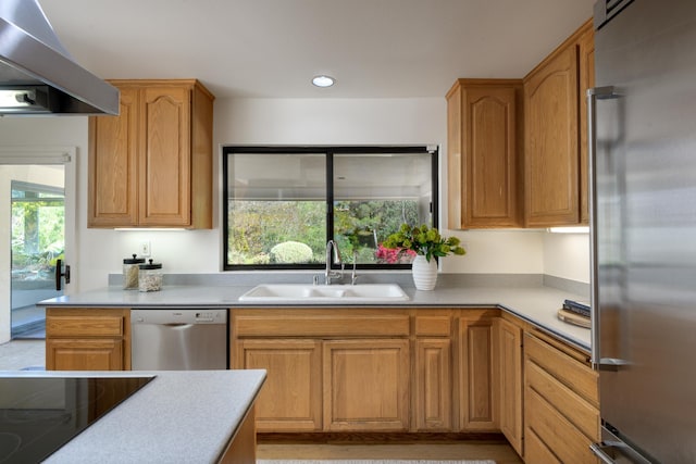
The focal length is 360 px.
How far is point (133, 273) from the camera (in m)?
2.549
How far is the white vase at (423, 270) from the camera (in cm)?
250.2
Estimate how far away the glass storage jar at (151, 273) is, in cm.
243.8
